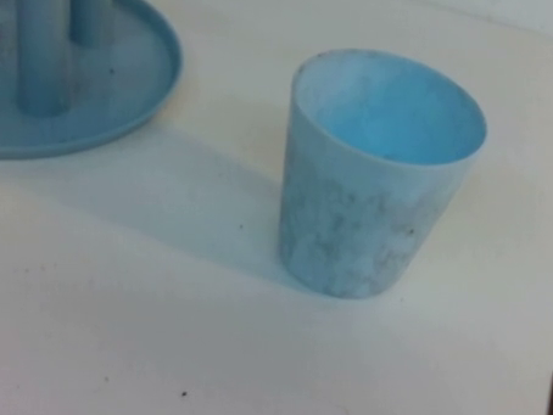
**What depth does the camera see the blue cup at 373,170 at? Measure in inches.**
10.6 inches.

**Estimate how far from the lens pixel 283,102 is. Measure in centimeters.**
44.0 centimeters.

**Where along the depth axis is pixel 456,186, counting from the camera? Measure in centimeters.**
29.6 centimeters.

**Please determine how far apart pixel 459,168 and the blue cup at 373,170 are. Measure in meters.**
0.036 meters.

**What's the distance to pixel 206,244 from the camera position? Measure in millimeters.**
339 millimeters.

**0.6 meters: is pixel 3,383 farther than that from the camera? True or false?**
False.

